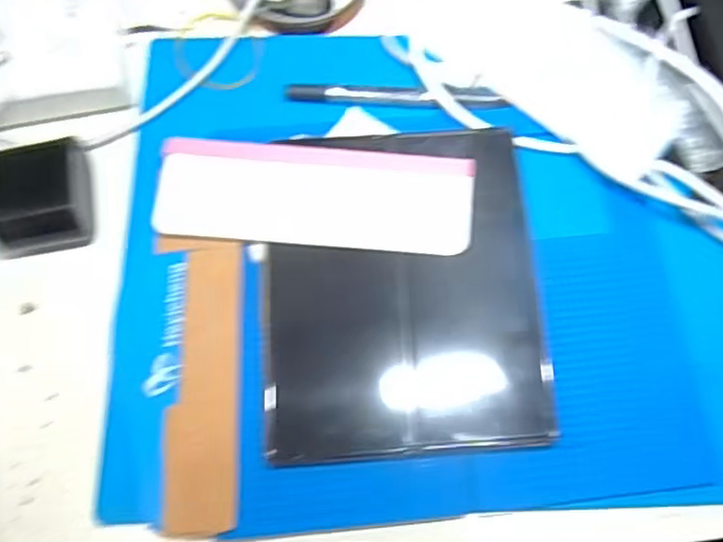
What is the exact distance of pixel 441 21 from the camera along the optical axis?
0.369 metres

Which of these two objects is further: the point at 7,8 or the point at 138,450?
the point at 7,8

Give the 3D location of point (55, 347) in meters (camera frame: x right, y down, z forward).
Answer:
(-0.145, 0.036, 0.323)

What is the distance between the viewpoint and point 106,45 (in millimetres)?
347

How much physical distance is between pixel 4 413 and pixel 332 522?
0.518 feet

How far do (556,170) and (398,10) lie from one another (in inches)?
5.30

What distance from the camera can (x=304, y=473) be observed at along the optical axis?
0.941ft

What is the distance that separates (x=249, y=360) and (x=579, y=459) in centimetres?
15.4

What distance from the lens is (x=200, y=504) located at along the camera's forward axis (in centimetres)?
28.6

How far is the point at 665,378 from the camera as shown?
30.0 cm

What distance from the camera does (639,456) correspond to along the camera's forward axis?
0.287 metres

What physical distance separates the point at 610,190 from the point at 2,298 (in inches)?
11.87

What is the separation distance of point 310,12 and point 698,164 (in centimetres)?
22.7

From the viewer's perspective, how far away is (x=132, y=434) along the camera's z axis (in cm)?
30.0

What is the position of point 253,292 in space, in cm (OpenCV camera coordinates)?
(-5.1, 1.0, 31.3)

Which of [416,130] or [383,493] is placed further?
[416,130]

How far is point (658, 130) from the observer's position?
1.090 feet

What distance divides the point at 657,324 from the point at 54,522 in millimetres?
287

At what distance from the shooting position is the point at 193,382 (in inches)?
11.95

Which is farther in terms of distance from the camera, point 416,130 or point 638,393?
point 416,130

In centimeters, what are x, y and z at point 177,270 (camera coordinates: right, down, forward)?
(-8.8, 0.0, 32.3)
